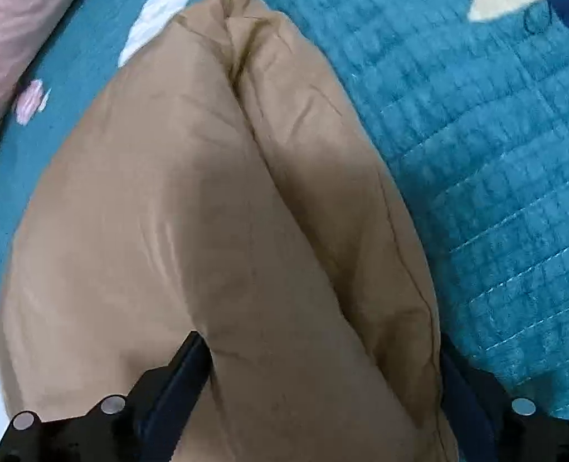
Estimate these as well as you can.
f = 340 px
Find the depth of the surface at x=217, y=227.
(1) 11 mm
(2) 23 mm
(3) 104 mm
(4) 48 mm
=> 3
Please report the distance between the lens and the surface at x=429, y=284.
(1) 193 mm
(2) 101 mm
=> 2
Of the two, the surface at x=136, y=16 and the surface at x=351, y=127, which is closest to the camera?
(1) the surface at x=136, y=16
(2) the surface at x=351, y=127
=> 2
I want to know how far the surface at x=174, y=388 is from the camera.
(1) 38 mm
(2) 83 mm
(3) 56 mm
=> 2
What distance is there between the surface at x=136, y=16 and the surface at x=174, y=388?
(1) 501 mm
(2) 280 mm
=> 2
